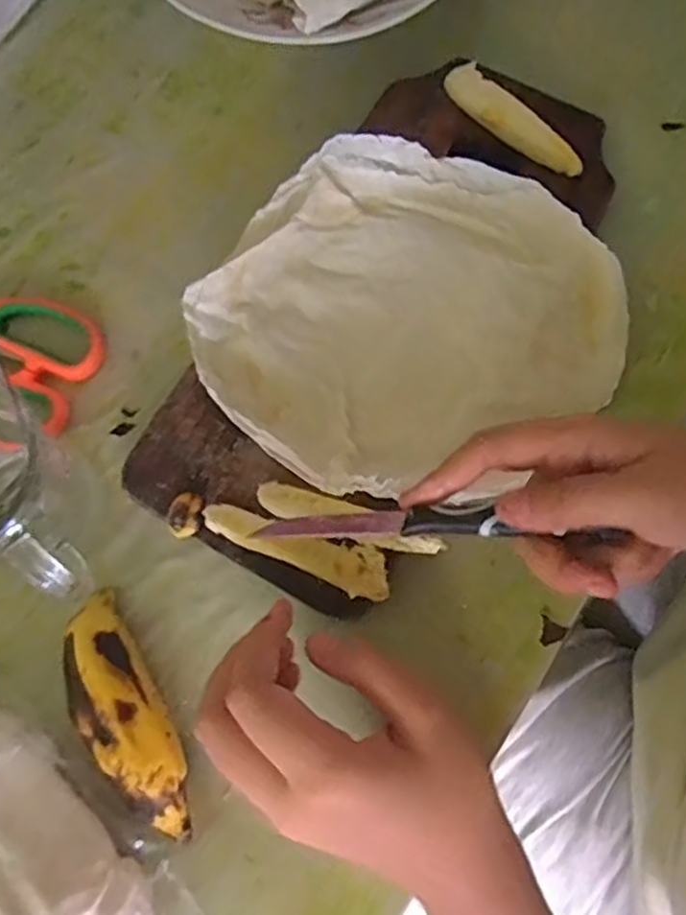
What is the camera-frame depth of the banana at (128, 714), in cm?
31.3
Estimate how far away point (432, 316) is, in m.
0.337
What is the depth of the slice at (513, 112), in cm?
38.8
